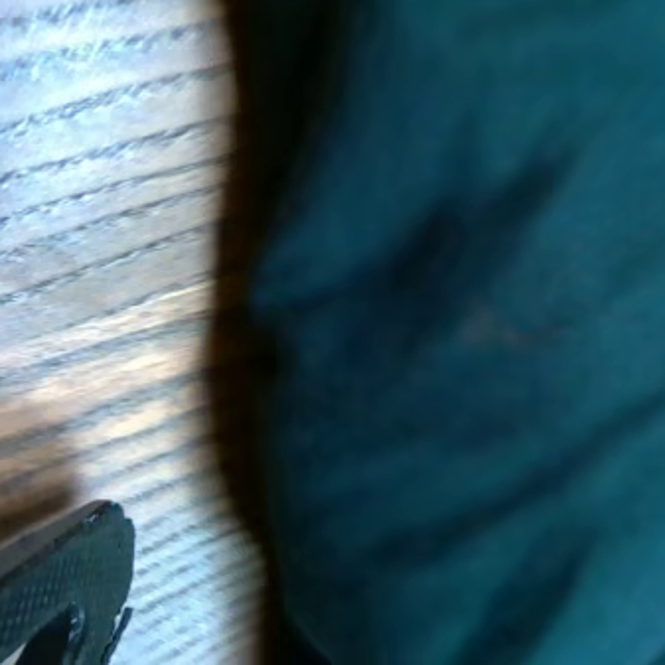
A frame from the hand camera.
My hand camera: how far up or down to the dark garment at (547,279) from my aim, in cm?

Up 2.5 centimetres

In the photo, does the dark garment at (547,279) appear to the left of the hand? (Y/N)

N

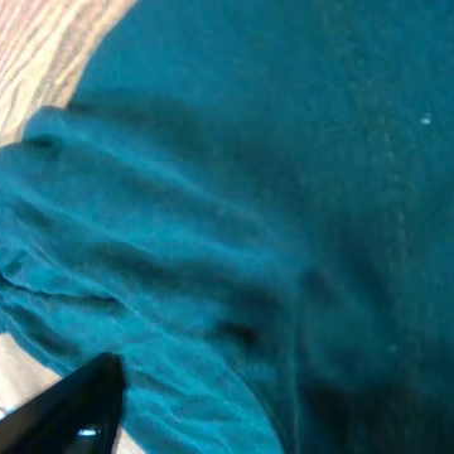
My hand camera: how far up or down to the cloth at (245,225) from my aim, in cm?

Up 2.6 centimetres

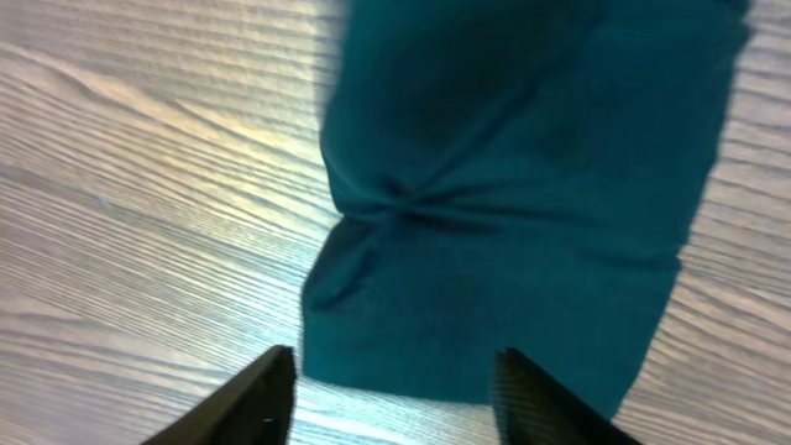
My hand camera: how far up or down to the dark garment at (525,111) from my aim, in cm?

Up 3.9 centimetres

